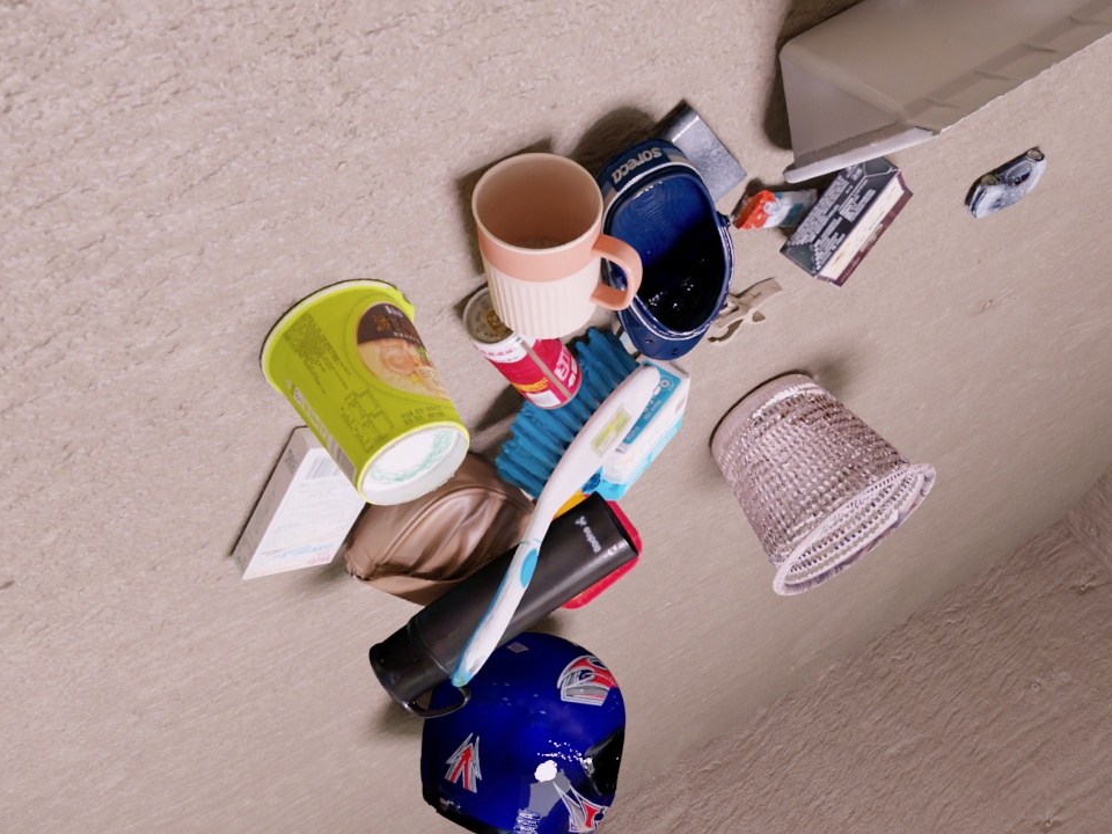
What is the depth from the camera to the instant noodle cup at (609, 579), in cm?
115.1
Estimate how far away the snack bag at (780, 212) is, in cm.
92.4
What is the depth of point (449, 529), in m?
0.926
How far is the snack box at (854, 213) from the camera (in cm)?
94.2
